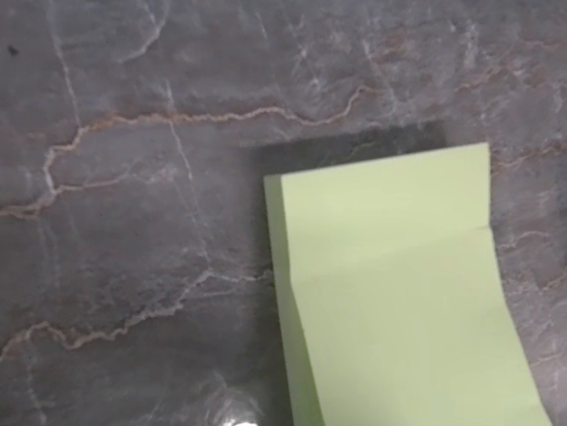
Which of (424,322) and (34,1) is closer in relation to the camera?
(34,1)

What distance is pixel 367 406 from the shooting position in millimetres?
100

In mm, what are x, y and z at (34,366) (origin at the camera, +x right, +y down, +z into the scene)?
(-46, 27, 89)

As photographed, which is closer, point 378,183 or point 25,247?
point 25,247

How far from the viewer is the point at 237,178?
107 millimetres

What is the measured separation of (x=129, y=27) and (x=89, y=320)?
0.052 meters

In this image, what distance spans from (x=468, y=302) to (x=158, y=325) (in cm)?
6.9

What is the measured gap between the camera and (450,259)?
0.118 m

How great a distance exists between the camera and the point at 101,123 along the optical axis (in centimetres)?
9.5

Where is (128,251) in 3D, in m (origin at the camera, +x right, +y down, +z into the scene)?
(-0.030, 0.007, 0.097)

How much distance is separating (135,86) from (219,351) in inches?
2.05

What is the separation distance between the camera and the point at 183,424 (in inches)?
3.97

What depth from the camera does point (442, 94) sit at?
0.130 meters

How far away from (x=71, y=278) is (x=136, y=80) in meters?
0.037

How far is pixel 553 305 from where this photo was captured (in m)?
0.147

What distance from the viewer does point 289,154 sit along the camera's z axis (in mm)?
112

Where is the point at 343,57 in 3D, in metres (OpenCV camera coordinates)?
(0.013, -0.031, 0.118)

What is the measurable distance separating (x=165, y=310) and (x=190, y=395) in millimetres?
18

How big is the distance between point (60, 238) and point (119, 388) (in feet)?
0.097

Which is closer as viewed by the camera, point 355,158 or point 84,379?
point 84,379

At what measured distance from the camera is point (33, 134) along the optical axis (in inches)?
3.54
